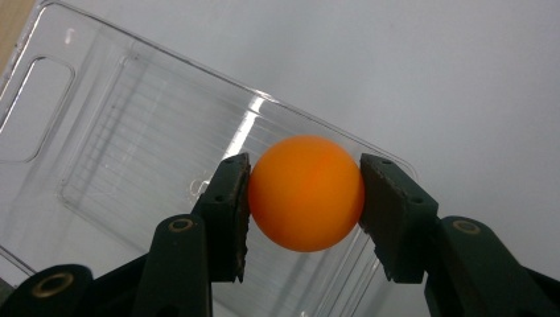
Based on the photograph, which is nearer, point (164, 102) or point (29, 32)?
point (164, 102)

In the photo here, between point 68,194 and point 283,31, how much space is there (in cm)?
24.9

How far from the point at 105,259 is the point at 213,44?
0.216m

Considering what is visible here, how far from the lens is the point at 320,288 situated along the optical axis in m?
0.220

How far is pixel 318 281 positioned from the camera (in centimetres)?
22.1

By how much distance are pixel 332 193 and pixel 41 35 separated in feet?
1.177

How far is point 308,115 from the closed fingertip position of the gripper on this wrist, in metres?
0.124

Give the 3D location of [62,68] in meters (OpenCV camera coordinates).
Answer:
(-0.215, -0.090, 0.281)

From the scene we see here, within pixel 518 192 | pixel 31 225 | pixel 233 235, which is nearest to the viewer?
pixel 233 235

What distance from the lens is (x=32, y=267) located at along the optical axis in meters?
0.273

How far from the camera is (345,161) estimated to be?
0.084 meters

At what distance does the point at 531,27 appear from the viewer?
203 mm

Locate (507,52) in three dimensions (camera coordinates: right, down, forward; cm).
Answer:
(16.4, -7.7, 20.5)

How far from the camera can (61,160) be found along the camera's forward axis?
27.3 cm

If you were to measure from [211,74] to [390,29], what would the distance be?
5.89 inches

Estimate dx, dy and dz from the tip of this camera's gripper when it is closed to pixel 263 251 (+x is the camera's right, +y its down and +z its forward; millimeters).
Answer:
(-23, 67, 117)

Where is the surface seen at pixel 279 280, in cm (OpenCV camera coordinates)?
(-0.1, 9.7, 22.7)

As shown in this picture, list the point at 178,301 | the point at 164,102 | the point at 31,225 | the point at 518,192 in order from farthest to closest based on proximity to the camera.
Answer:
the point at 31,225 → the point at 164,102 → the point at 518,192 → the point at 178,301

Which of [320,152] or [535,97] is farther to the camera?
[535,97]

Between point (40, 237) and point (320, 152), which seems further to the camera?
point (40, 237)

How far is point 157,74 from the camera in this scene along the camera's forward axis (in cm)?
25.8

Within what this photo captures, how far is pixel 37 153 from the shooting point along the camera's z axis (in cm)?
28.0

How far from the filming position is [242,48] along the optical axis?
245mm

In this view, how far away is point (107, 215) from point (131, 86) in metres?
0.120

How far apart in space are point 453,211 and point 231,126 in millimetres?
182

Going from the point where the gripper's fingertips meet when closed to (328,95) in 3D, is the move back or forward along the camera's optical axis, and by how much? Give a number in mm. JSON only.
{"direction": "forward", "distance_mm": 115}

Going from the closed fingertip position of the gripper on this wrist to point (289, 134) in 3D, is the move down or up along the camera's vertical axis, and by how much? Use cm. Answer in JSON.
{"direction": "up", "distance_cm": 2.7}
